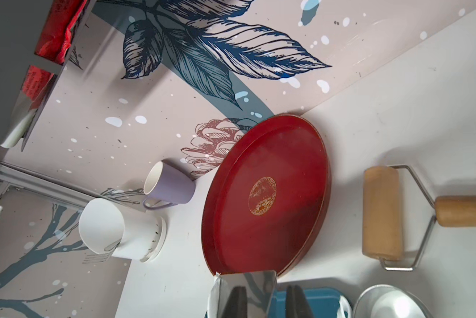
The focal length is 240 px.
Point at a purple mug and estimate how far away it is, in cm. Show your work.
Pixel: (170, 186)
Endpoints: (145, 180), (188, 202)
Size in pixels = √((188 - 145)² + (202 - 180)²) = 48 px
True size ≈ 11.8 cm
Distance from the camera = focal length · true size / size in pixels = 240 · 11.8 / 48 = 59.0 cm
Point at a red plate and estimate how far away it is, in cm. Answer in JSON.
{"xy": [266, 203], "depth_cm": 44.0}
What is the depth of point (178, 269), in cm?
54.7
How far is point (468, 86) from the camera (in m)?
0.30
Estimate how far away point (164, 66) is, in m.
0.44
